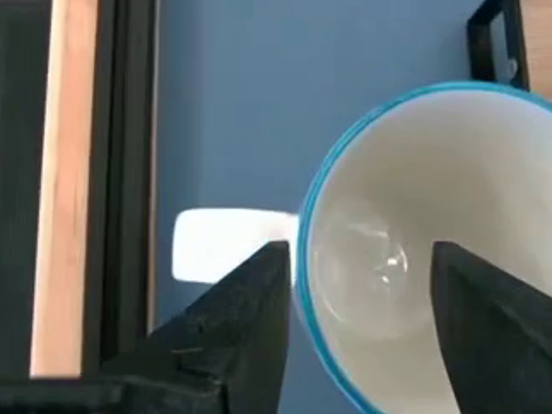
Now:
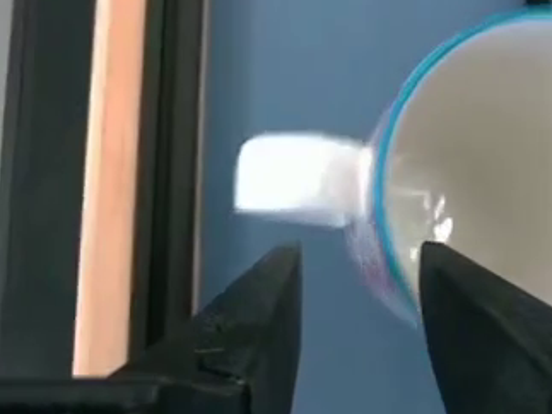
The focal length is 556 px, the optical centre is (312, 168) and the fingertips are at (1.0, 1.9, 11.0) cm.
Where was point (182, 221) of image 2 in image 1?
[133, 263]
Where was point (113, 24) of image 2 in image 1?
[64, 86]
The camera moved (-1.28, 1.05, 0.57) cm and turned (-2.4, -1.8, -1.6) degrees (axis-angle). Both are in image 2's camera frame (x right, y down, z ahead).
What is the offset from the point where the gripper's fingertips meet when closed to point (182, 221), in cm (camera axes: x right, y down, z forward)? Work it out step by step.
In image 1: (133, 263)
Lens distortion: small
Without the rotation = (133, 263) rotated by (2.4, 1.8, 1.6) degrees = (151, 234)
Parallax in x = 151 - 182 = -31 px
Pixels from centre = 151 - 312 = -161 px
Depth = (focal length * move right - pixels from centre * move ahead) / parallax = (556 * (-1.28) - (-161) * 0.57) / (-31) = (-711.68 - (-91.77)) / (-31) = -619.91 / (-31) = 20.0 cm
Right of the camera = (x - centre x) * depth / focal length = (182 - 312) * 20.0 / 556 = -4.7 cm
Down from the camera = (y - centre y) * depth / focal length = (221 - 168) * 20.0 / 556 = 1.9 cm
From the fingertips = (right, down, depth) - fingertips = (-4.7, 1.9, 20.0) - (1.0, 1.9, 11.0) = (-5.7, 0.0, 9.0) cm
Would closing now pinch that exact spot? no
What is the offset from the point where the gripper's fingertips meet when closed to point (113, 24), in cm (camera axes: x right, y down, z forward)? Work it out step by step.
In image 1: (64, 86)
Lens distortion: small
Without the rotation = (64, 86) rotated by (2.4, 1.8, 1.6) degrees = (86, 57)
Parallax in y = 57 - 24 = 33 px
Pixels from centre = 57 - 168 = -111 px
Depth = (focal length * move down - pixels from centre * move ahead) / parallax = (556 * 1.05 - (-111) * 0.57) / 33 = (583.8 - (-63.27)) / 33 = 647.07 / 33 = 19.6 cm
Right of the camera = (x - centre x) * depth / focal length = (113 - 312) * 19.6 / 556 = -7.0 cm
Down from the camera = (y - centre y) * depth / focal length = (24 - 168) * 19.6 / 556 = -5.1 cm
From the fingertips = (right, down, depth) - fingertips = (-7.0, -5.1, 19.6) - (1.0, 1.9, 11.0) = (-8.0, -7.0, 8.6) cm
Would closing now pinch that exact spot? no
